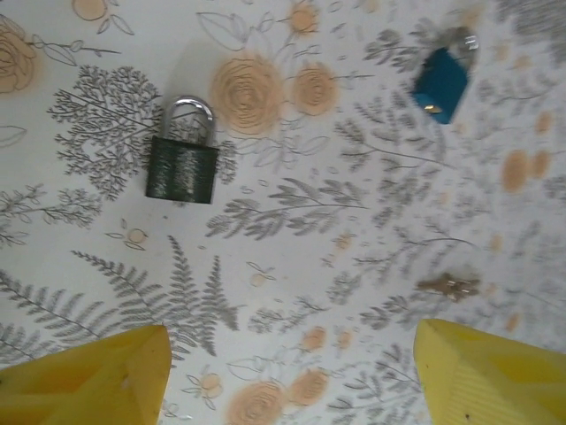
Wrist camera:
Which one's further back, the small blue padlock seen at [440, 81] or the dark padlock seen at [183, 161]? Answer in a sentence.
It's the small blue padlock.
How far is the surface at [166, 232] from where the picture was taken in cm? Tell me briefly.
Somewhere near 17.6 cm.
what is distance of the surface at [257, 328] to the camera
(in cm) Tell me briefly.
21.3 cm or so.
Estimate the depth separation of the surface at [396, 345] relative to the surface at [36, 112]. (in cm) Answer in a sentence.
The gap is 13.6 cm.
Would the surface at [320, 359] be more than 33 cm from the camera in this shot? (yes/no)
no
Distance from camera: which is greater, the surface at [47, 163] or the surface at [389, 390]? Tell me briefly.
The surface at [389, 390], I'd say.
